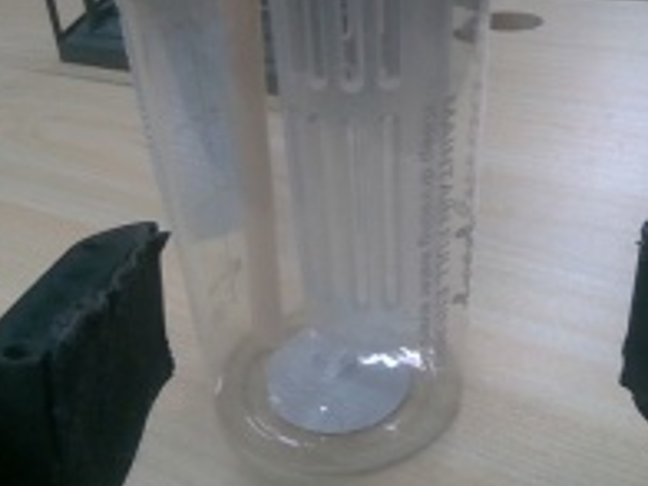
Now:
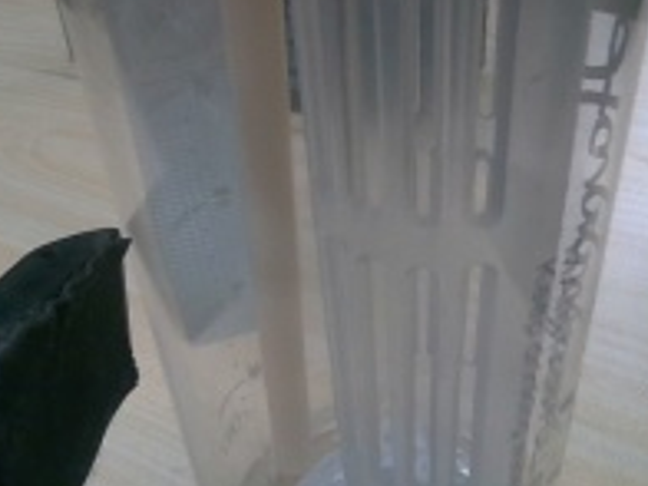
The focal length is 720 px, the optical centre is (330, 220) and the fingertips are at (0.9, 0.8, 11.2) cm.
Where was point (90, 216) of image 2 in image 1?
[93, 183]
